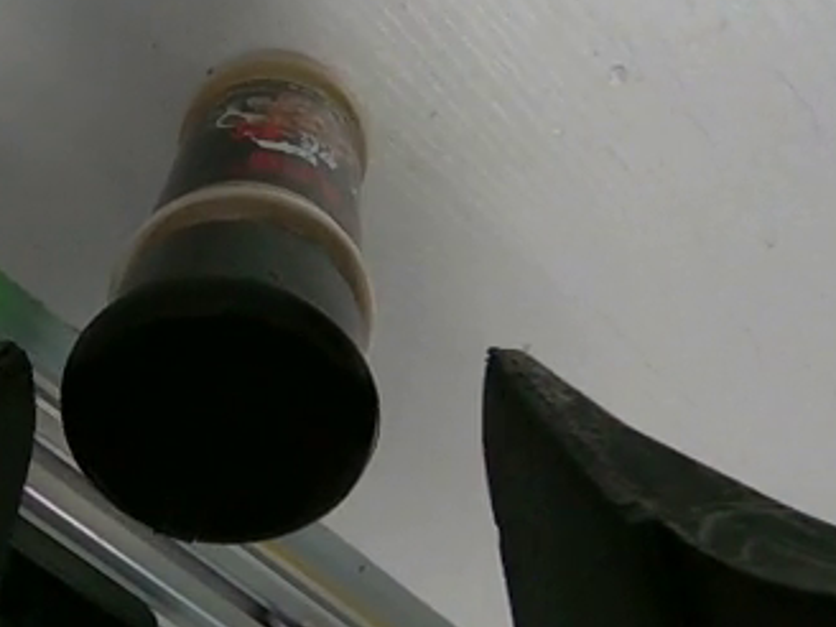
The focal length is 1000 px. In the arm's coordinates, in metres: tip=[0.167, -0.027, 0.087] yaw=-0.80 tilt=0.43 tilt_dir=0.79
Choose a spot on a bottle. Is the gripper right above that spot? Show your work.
Bottle: pixel (233, 360)
Going straight down, the gripper lands at: (253, 366)
Gap right in the picture: about -0.001 m
Gap up in the picture: about 0.015 m
Picture right, in the arm's axes = (cos(yaw), sin(yaw)) = (cos(-0.80), sin(-0.80)) = (0.697, -0.717)
Picture up, in the arm's axes = (-sin(yaw), cos(yaw)) = (0.717, 0.697)
Move = gap right * picture right + gap up * picture up = -0.001 * (0.697, -0.717) + 0.015 * (0.717, 0.697) = (0.010, 0.011) m
New position = tip + move = (0.167, -0.027) + (0.010, 0.011) = (0.177, -0.016) m
Length of the move = sqrt(0.010^2 + 0.011^2) = 0.015 m
Lined up (within 0.02 m)? 0.015 < 0.02, so yes
